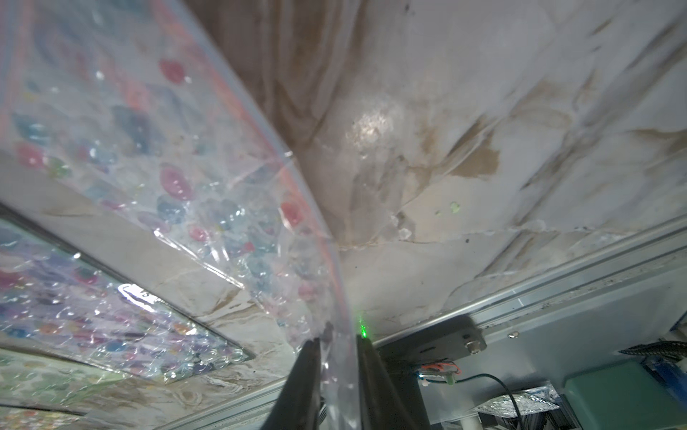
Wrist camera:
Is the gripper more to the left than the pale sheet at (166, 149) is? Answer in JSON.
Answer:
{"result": false}
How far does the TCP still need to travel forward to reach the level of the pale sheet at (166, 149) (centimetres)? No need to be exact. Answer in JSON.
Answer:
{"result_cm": 2}
